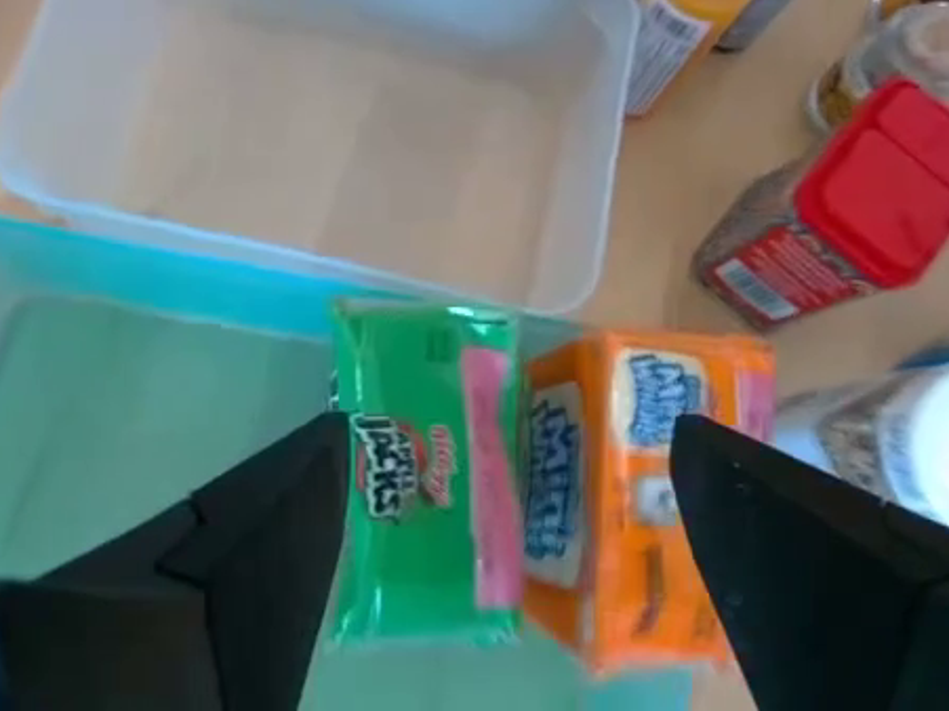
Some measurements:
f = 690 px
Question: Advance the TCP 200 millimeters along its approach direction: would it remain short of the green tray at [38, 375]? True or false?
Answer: false

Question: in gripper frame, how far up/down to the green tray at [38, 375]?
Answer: down: 47 millimeters

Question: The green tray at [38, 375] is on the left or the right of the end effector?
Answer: left

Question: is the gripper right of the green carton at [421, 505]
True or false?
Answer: true

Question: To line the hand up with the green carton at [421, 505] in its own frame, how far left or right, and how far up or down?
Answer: left: 17 millimeters, down: 23 millimeters

